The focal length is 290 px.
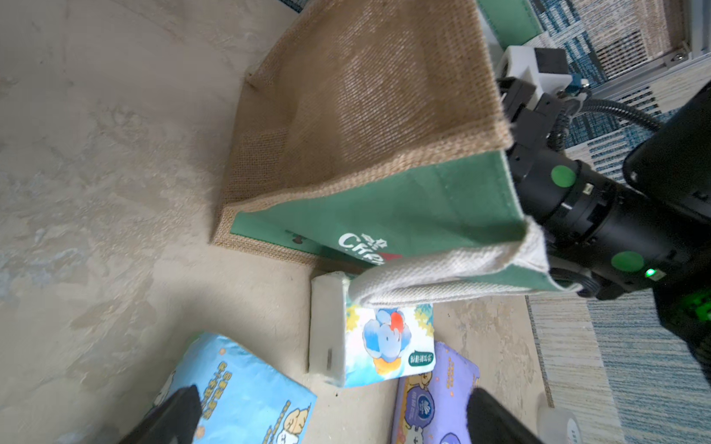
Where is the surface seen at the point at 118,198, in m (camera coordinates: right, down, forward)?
(-0.179, -0.017, 0.205)

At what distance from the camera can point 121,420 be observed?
0.607ft

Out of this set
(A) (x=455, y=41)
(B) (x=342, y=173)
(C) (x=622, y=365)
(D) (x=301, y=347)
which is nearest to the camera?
(A) (x=455, y=41)

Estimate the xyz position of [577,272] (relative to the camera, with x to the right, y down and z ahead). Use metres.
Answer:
(0.162, 0.034, 0.225)

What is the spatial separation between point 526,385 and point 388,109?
68.0 centimetres

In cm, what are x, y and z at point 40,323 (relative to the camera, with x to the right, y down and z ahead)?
(-19.7, 5.9, 16.7)

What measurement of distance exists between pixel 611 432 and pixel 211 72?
3.005 ft

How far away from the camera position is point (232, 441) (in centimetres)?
17.5

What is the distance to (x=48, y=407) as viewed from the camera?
164mm

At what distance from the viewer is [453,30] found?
11.8cm

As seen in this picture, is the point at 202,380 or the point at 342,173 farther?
the point at 202,380

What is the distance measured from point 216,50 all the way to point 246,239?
0.19 metres

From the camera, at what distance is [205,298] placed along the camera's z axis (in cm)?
23.3

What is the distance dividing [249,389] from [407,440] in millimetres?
211

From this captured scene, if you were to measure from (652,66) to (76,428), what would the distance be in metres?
1.00

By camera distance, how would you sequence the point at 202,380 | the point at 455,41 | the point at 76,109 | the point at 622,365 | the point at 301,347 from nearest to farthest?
1. the point at 455,41
2. the point at 202,380
3. the point at 76,109
4. the point at 301,347
5. the point at 622,365

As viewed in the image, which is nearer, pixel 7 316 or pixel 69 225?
pixel 7 316

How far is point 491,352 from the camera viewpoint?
54.0 centimetres

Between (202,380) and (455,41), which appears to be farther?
(202,380)

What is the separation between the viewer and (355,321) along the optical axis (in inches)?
10.32

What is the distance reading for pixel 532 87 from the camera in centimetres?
19.7

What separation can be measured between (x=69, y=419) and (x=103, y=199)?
0.13 m

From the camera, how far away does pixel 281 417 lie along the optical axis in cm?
20.0
